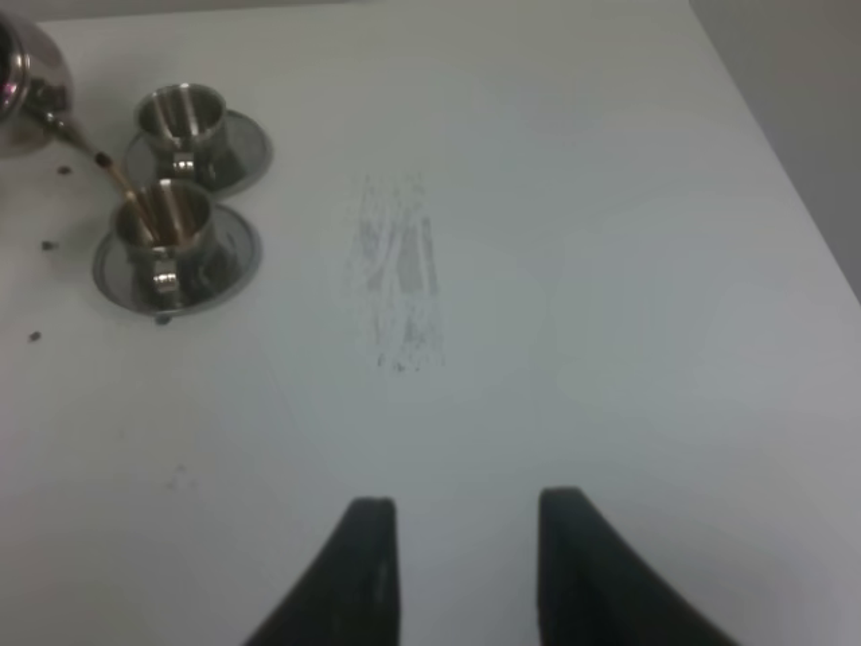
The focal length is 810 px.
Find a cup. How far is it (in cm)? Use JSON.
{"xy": [180, 120], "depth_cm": 53.8}
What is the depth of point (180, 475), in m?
0.401
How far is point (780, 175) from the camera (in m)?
0.551
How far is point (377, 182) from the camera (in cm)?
54.5
